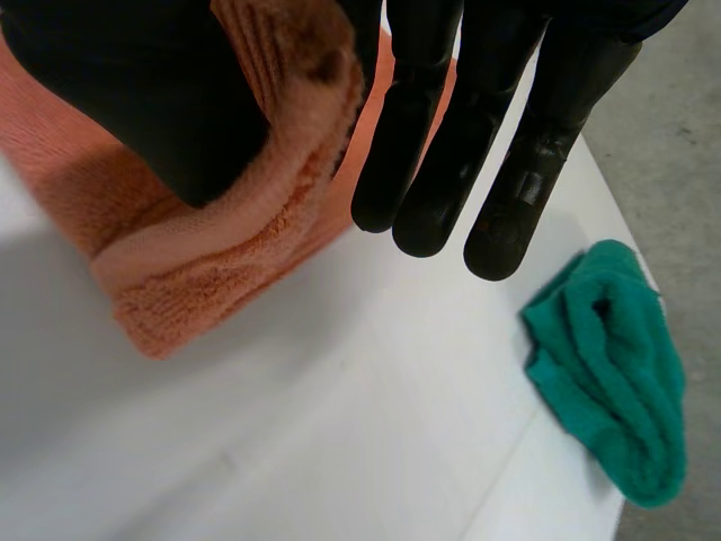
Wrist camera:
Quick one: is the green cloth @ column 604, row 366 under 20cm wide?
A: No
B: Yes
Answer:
B: Yes
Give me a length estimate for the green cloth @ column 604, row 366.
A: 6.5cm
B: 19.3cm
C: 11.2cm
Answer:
B: 19.3cm
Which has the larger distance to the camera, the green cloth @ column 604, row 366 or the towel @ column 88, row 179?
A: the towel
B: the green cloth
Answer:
B: the green cloth
